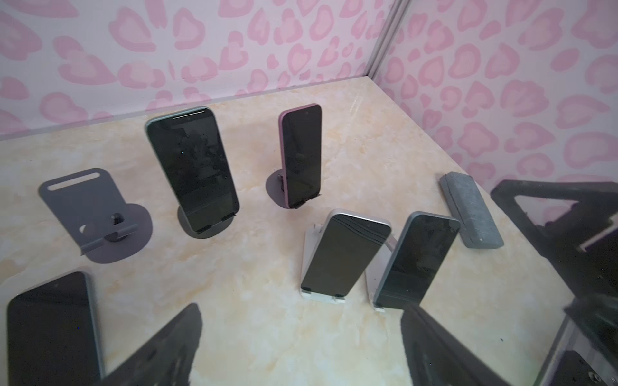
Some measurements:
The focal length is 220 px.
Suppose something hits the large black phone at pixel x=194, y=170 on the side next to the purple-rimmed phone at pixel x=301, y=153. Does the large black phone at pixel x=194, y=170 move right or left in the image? left
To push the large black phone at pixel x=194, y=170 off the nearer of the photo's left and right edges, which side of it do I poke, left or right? right
